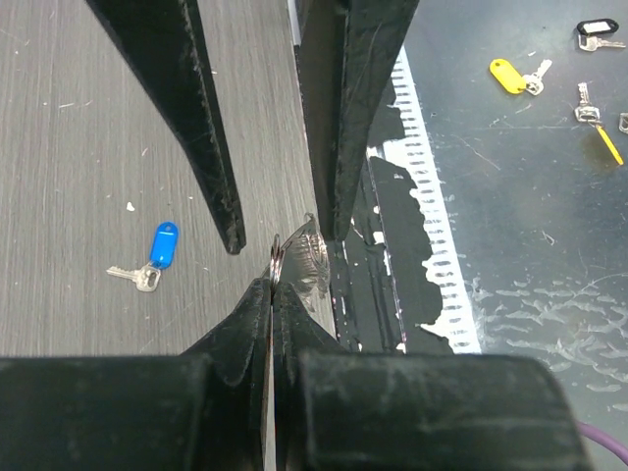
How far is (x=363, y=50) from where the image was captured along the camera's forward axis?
0.09 m

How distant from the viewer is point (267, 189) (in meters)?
0.44

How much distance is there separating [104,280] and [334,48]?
37.9cm

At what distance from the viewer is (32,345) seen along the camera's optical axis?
0.37 metres

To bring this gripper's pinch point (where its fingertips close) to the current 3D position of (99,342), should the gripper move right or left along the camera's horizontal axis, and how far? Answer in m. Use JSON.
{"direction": "left", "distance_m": 0.183}

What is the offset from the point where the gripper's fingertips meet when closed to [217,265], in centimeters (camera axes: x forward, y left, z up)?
(25.8, 7.9, -1.0)

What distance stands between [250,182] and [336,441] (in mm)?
419

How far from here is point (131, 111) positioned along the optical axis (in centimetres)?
45.7

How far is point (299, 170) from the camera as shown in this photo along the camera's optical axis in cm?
44.7

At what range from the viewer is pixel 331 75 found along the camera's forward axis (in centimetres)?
9.2

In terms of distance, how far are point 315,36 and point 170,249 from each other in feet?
1.12

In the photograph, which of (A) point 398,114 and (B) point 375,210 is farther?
(A) point 398,114

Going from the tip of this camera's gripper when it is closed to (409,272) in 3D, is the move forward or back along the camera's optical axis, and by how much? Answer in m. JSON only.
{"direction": "forward", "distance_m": 0.266}

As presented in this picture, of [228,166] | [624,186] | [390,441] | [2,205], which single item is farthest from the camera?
[624,186]

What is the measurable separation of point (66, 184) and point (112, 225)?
7.2 cm

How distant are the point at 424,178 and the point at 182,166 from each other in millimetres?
254

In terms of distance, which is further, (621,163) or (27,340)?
(621,163)

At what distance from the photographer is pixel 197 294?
15.59 inches

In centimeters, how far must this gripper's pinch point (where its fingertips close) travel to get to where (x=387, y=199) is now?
30.7

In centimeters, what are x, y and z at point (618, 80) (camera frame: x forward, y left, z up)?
(50.5, -34.0, 17.4)

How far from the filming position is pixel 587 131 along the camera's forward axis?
48.0 cm

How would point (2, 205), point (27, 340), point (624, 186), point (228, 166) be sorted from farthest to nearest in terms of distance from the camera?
point (624, 186) → point (2, 205) → point (27, 340) → point (228, 166)

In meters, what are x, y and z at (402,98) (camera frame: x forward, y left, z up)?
(0.482, -0.097, 0.152)

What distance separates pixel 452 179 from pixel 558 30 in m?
0.25

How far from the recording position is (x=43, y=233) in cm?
40.5

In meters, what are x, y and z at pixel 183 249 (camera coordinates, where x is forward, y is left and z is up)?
(0.410, 0.129, -0.014)

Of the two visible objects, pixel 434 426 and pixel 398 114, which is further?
pixel 398 114
